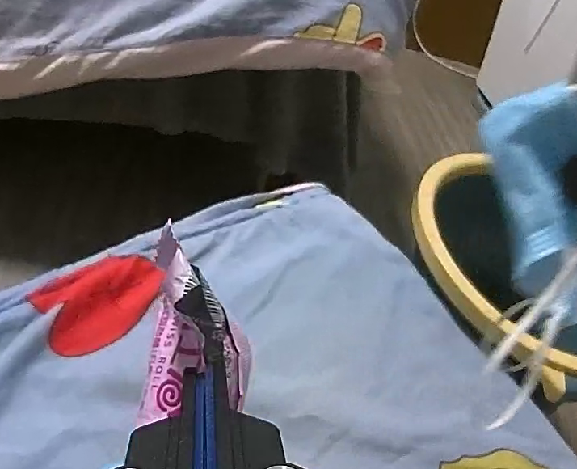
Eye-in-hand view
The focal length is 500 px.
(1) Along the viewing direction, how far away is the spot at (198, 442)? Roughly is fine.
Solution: 9cm
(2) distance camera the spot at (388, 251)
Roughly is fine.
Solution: 38cm
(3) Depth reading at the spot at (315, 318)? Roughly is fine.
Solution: 33cm
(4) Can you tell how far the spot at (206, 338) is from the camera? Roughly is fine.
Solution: 12cm
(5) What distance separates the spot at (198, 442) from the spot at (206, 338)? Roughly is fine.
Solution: 3cm
